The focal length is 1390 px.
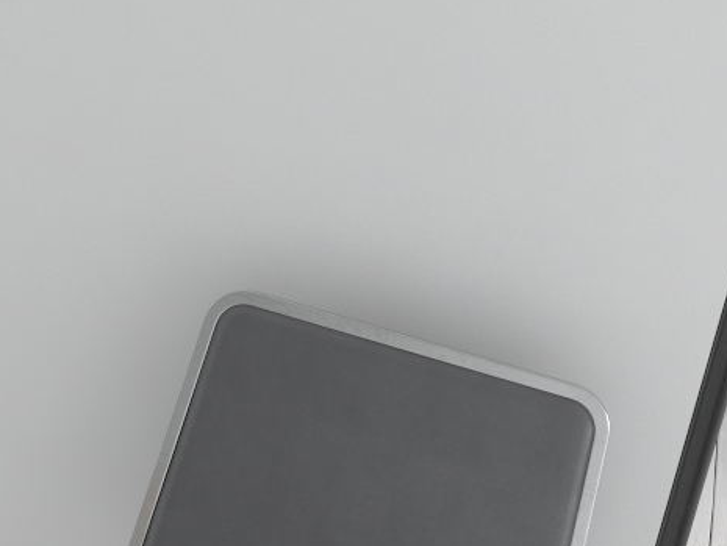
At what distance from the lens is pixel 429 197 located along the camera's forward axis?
145 cm

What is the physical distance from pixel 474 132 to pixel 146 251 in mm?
395

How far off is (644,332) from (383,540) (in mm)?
339

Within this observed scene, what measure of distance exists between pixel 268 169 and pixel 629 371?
438 mm

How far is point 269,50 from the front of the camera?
4.80 ft

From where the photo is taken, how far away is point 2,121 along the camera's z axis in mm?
1562

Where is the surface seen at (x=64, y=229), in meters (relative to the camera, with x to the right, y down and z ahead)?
(-0.33, -0.05, 1.57)

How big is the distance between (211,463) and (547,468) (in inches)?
13.2

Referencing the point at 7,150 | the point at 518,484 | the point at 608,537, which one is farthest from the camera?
the point at 7,150

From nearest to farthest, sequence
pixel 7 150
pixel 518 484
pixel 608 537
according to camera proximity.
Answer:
pixel 518 484, pixel 608 537, pixel 7 150

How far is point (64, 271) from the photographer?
1580 mm

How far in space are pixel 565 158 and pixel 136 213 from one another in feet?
1.57

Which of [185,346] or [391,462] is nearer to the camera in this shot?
[391,462]

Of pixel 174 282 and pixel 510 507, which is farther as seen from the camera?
pixel 174 282

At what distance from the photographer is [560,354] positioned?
1445 mm

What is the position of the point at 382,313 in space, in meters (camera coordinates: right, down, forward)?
(0.02, 0.04, 1.49)

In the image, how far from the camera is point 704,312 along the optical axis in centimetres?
140

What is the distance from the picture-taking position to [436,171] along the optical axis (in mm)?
1440

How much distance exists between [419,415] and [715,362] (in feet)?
1.47

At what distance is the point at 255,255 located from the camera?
151cm

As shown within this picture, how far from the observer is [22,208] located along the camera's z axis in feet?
5.18

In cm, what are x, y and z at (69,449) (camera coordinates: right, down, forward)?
(-34, 20, 162)

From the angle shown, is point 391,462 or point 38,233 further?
point 38,233
